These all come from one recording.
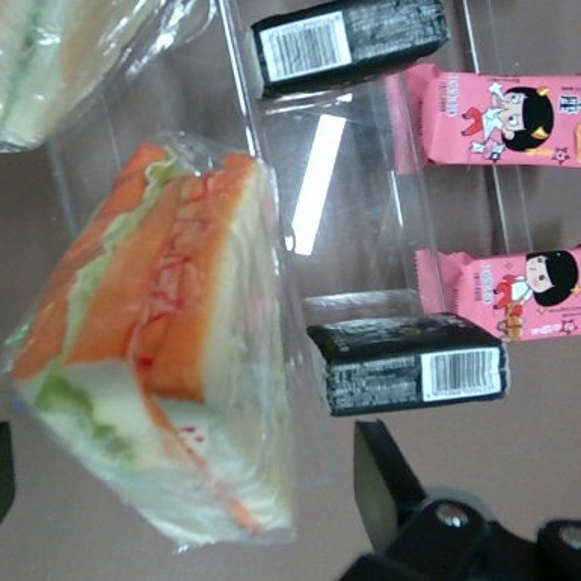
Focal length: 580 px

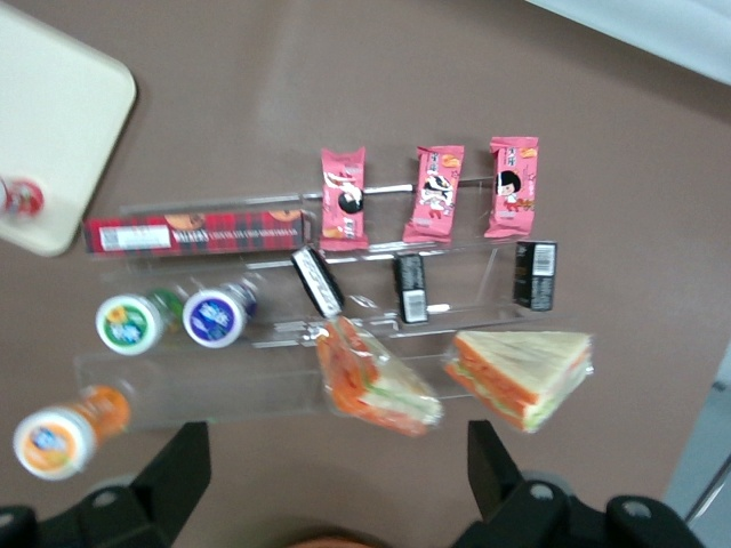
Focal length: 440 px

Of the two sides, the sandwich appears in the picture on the right.
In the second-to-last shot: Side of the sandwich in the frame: left.
